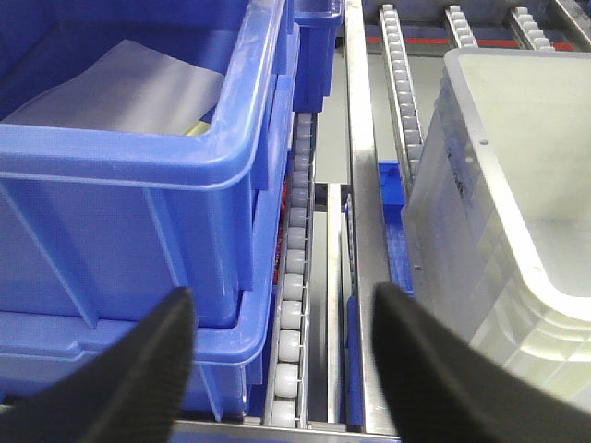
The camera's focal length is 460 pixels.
Checking alignment with the blue bin located at column 115, row 219: does the arm go left or right?
(a) left (b) right
(a)
How much approach distance remains between the fingertips and the blue bin located at column 115, row 219?
(a) 166 millimeters (b) 89 millimeters
(b)
